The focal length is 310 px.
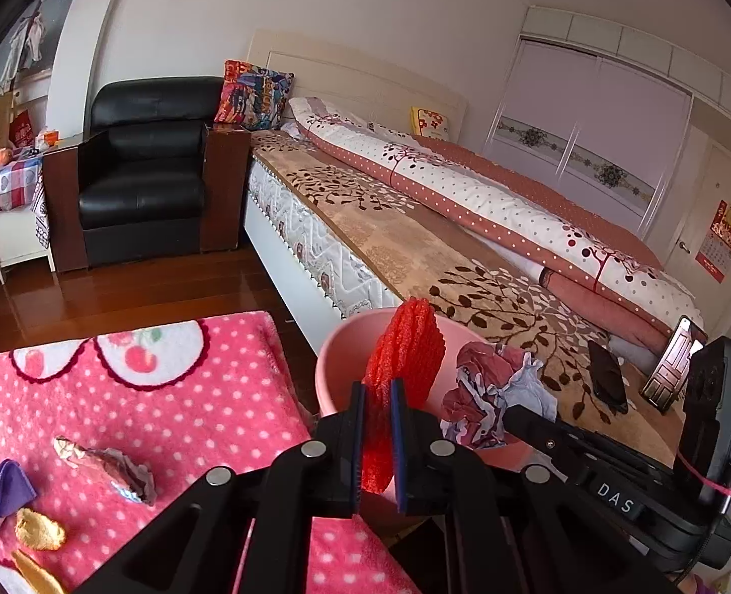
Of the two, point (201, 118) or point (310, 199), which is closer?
point (310, 199)

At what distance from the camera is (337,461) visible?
3.02 inches

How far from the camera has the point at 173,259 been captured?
1150 mm

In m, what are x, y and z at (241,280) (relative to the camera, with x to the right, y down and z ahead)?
(-0.492, -0.069, 1.160)

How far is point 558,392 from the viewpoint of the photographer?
326 mm

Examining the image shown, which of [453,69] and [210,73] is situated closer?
[210,73]

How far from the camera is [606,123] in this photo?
163.7cm

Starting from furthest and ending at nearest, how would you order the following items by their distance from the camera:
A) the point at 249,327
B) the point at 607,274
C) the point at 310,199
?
1. the point at 310,199
2. the point at 607,274
3. the point at 249,327

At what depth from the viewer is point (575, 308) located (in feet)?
1.647

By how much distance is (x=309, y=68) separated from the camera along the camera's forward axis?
1423 mm

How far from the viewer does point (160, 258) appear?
3.711ft

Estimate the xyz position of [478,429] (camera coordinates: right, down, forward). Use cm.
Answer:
(7.4, 8.7, 18.2)

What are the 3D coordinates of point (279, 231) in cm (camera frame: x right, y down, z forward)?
(-26.7, -20.6, 92.9)

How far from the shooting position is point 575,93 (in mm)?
1774

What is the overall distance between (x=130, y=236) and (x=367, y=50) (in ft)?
5.645

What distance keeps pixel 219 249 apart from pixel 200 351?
114.3 cm

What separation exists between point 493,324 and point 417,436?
376 millimetres

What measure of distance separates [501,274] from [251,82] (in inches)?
59.80

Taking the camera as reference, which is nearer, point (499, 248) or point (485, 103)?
point (499, 248)

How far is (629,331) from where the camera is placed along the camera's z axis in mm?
406

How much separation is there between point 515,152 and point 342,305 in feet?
8.746

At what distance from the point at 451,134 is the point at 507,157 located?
682 mm

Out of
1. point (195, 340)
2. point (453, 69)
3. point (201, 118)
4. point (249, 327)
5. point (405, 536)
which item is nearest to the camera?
point (195, 340)
